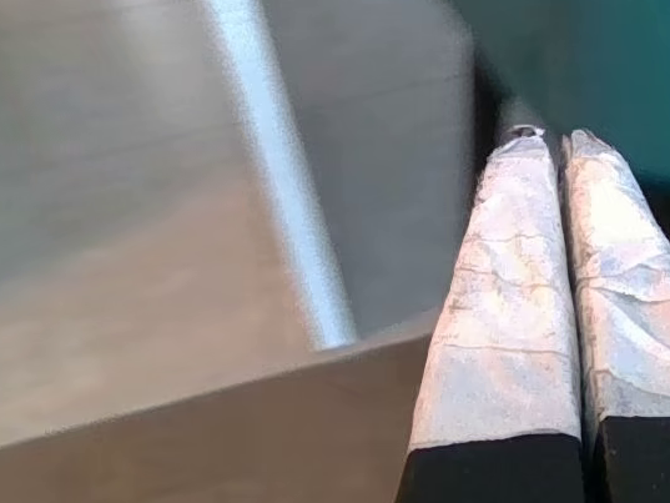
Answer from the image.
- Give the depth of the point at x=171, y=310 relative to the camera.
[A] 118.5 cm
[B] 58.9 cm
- A
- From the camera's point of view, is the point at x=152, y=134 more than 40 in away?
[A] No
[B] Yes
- B
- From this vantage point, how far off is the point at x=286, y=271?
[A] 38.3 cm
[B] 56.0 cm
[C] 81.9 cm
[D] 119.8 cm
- D
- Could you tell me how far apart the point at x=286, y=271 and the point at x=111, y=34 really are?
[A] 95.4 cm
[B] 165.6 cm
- A
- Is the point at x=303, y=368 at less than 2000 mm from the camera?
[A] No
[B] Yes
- B
